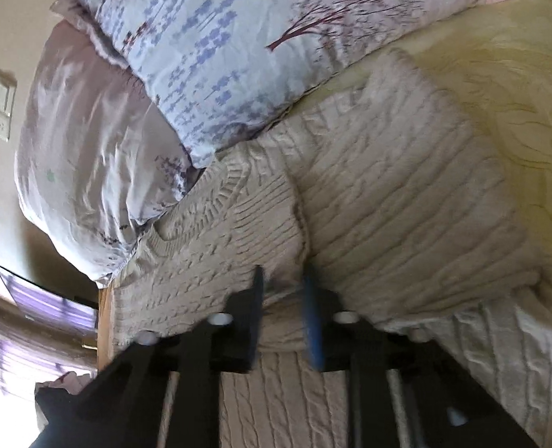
Report the depth difference of the spot at (197,176) with respect to the spot at (396,286). A rough figure will do. Write numbers in words.
=> Eight inches
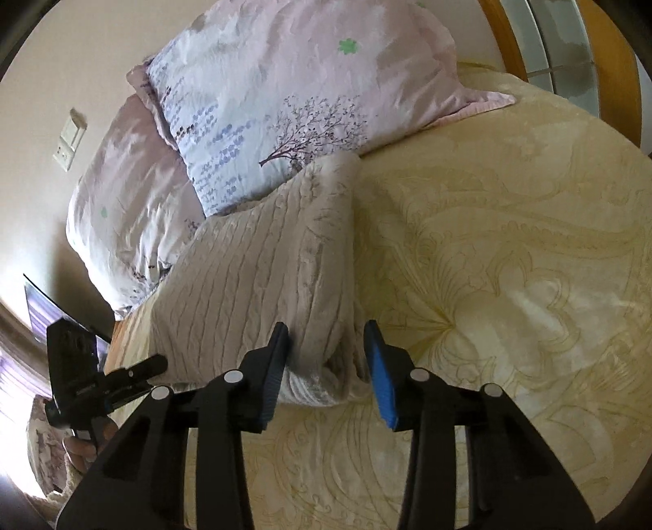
Report the depth difference of the spot at (413,291) with respect to the spot at (254,369). A rough figure will do. Write numbers in words.
=> Three inches
